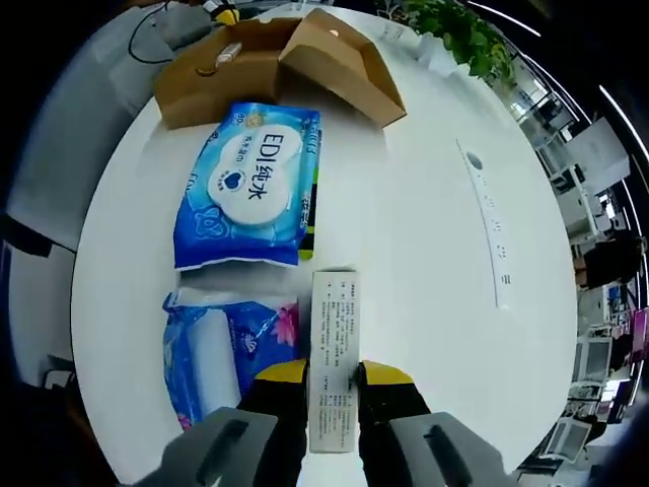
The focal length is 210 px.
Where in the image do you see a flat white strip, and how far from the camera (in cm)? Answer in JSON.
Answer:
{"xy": [487, 218], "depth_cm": 26.1}

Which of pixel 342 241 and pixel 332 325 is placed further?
pixel 342 241

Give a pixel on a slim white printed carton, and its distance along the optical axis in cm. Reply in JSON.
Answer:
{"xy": [335, 345], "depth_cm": 11.3}

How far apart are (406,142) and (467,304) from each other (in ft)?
0.753

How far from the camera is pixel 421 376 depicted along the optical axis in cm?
18.1

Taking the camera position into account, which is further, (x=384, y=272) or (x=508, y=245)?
(x=508, y=245)

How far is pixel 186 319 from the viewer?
0.323 ft

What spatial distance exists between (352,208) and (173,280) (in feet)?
0.603

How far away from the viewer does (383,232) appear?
20.9cm

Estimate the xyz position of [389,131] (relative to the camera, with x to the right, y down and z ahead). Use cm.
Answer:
(8.0, -18.3, 25.5)

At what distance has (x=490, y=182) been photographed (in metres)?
0.292

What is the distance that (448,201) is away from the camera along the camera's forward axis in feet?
0.804

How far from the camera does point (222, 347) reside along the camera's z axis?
0.100 metres

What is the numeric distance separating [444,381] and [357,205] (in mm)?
214

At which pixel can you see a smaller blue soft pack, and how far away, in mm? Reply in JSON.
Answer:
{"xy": [218, 350], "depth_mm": 99}

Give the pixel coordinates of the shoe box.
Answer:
(274, 61)

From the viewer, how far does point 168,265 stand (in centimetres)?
15.4

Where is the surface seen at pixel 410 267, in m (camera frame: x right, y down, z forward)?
(0.078, 0.006, 0.206)

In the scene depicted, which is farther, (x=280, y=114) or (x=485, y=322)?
(x=485, y=322)

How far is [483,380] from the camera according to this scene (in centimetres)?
19.6

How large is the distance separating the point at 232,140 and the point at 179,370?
192mm

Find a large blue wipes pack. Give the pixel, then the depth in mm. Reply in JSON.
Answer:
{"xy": [248, 188], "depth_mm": 152}
